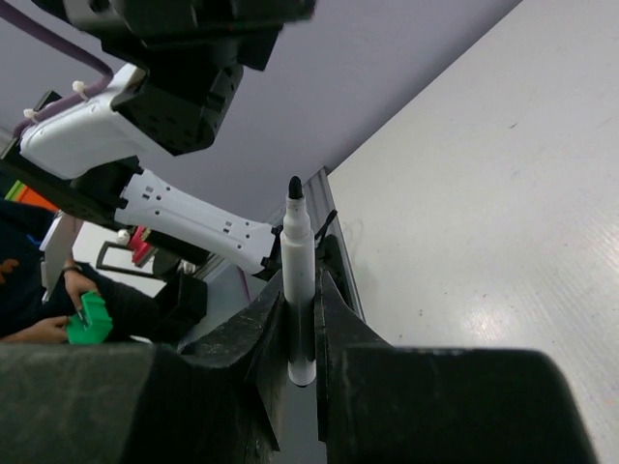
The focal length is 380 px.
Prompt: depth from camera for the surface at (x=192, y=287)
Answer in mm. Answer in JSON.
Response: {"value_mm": 920}

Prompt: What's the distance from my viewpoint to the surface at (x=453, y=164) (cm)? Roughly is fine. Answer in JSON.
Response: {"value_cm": 56}

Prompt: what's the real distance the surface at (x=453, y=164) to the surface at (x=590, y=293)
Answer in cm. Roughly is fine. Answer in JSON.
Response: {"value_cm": 26}

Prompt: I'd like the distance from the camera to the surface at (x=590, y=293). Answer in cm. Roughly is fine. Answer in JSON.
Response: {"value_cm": 36}

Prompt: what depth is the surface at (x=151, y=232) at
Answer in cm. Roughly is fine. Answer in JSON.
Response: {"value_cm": 97}

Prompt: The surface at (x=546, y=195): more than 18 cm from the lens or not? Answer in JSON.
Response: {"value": true}

